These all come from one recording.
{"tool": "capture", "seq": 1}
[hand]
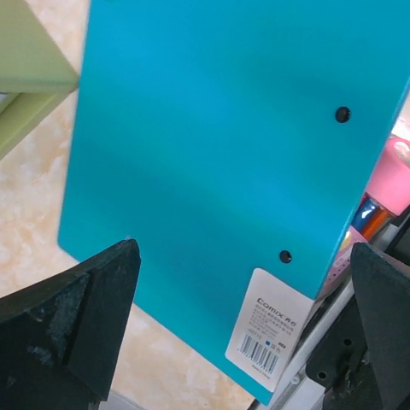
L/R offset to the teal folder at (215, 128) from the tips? 1.6 cm to the left, approximately.
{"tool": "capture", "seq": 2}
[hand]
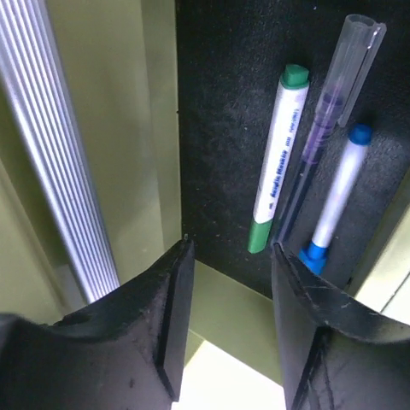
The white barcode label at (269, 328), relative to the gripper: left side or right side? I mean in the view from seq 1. Going by the photo, right.
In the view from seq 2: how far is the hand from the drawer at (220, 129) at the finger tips Something like 8.1 cm.
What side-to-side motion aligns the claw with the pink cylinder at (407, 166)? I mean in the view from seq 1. That's 10.1 cm to the right.
